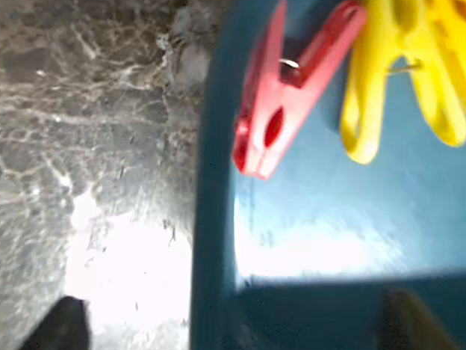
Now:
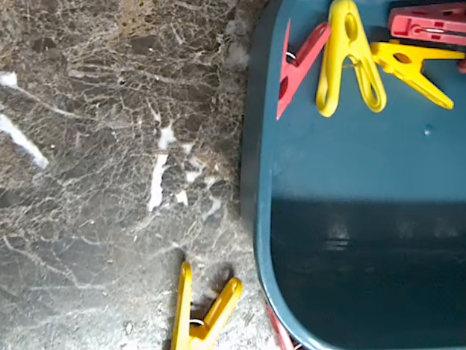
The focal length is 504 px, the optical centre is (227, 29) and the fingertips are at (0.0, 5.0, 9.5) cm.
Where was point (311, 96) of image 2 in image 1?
[331, 128]
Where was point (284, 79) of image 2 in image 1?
[276, 113]
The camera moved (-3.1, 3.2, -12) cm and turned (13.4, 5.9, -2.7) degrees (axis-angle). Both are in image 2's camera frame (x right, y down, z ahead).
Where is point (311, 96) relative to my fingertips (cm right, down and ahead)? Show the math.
Match in image 1: (331, 128)
Lens distortion: small
Corrected for the turn = (331, 128) rotated by (-13.4, -5.9, 2.7) degrees = (276, 260)
Shift in y = 260 - 96 = 164 px
Pixels from centre = 260 - 29 = 231 px
Depth = (focal length * move down - pixels from centre * move ahead) / shift = (504 * 3.2 - 231 * (-12)) / 164 = (1612.8 - (-2772)) / 164 = 4384.8 / 164 = 26.7 cm
Right of the camera ~ 4.5 cm
Down from the camera ~ 3.3 cm
From the fingertips = (right, down, depth) - fingertips = (4.5, 3.3, 26.7) - (0.0, 5.0, 9.5) = (4.5, -1.7, 17.2) cm
Would the fingertips close on that exact spot? no
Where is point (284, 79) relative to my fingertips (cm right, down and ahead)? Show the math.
Match in image 1: (276, 113)
Lens distortion: small
Corrected for the turn = (276, 113) rotated by (-13.4, -5.9, 2.7) degrees = (218, 242)
Shift in y = 242 - 79 = 163 px
Pixels from centre = 242 - 29 = 213 px
Depth = (focal length * move down - pixels from centre * move ahead) / shift = (504 * 3.2 - 213 * (-12)) / 163 = (1612.8 - (-2556)) / 163 = 4168.8 / 163 = 25.6 cm
Right of the camera = (x - centre x) * depth / focal length = (284 - 227) * 25.6 / 504 = 2.9 cm
Down from the camera = (y - centre y) * depth / focal length = (79 - 29) * 25.6 / 504 = 2.5 cm
From the fingertips = (right, down, depth) - fingertips = (2.9, 2.5, 25.6) - (0.0, 5.0, 9.5) = (2.9, -2.5, 16.1) cm
Would the fingertips close on that exact spot? no
